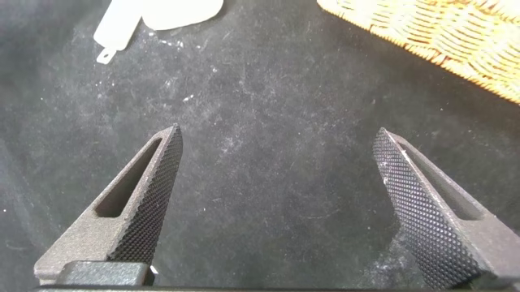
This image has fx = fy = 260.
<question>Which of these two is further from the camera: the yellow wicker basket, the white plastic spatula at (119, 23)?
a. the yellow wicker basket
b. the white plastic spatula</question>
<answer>b</answer>
